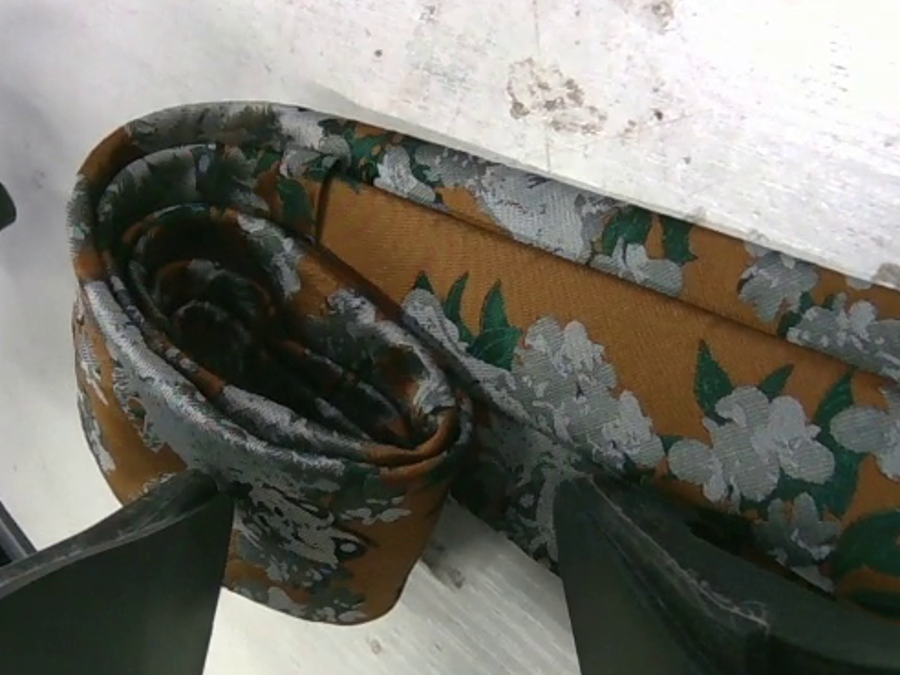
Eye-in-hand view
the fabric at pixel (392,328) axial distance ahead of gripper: 30 millimetres
